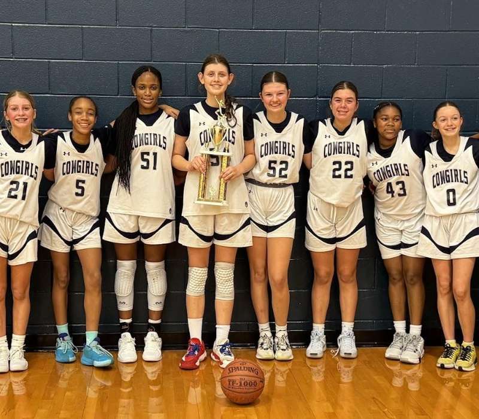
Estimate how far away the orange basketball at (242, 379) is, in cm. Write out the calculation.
Endpoints: (242, 359), (242, 405)
Actual size ≈ 21.6 cm
Apparent size = 405 - 359 = 46 px
Focal length ≈ 630 px
Distance = focal length * actual size / apparent size = 630 * 21.6 / 46 = 295.8 cm
